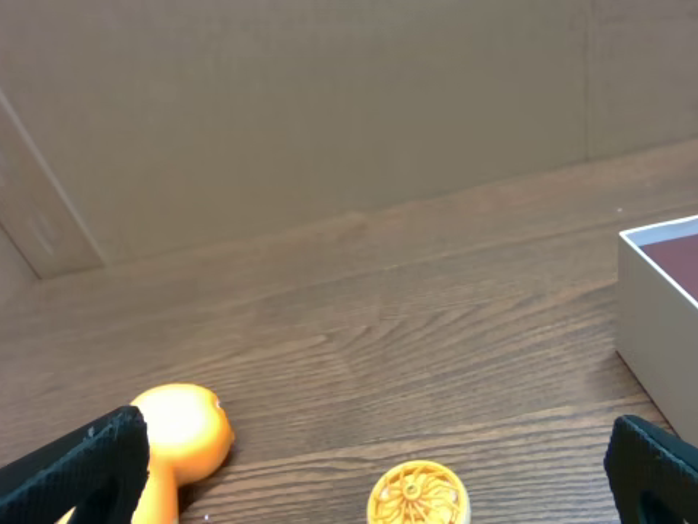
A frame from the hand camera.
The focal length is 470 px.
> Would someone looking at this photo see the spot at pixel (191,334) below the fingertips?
No.
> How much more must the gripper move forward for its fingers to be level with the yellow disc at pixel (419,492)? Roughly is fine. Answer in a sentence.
Looking down the gripper's axis, the fingertips are behind the yellow disc at pixel (419,492) by 0.09 m.
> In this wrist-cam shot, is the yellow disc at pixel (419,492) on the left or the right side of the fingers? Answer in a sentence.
To center on the yellow disc at pixel (419,492), the arm must translate right.
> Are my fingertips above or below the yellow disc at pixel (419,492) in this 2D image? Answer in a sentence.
The fingertips appear above the yellow disc at pixel (419,492) in the 2D image.
